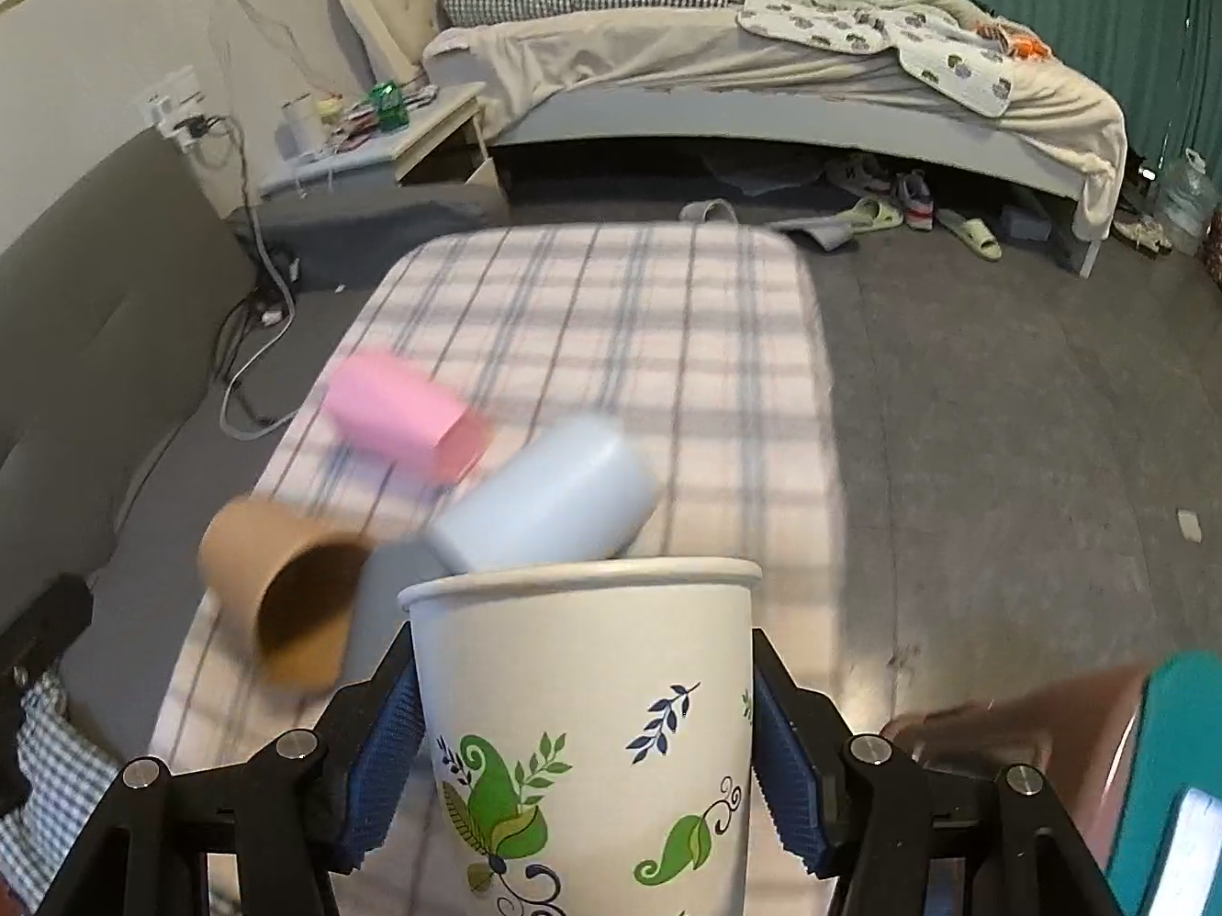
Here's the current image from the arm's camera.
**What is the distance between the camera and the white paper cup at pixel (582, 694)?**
73 mm

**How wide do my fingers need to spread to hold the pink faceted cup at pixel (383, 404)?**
56 mm

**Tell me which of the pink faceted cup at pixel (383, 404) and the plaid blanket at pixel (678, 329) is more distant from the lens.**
the plaid blanket

